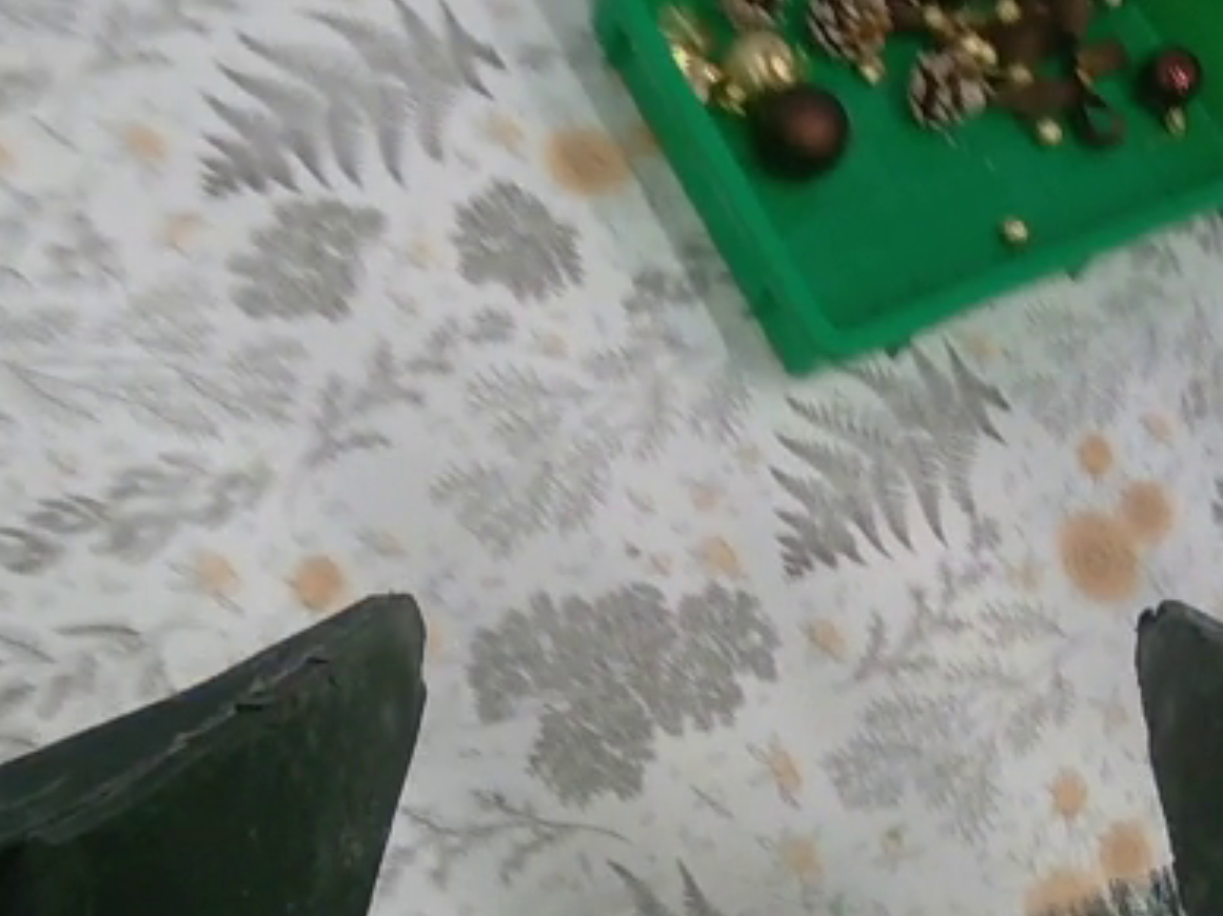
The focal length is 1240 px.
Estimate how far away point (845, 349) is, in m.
0.53
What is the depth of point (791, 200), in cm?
62.1
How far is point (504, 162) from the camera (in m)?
0.58
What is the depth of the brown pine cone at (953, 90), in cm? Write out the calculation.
Physical size ≈ 4.2 cm
Edges: (908, 90), (987, 90)
Apparent size = 987 − 908 = 79 px
Depth = focal length × physical size ÷ apparent size = 1240 × 4.2 ÷ 79 = 65.9 cm
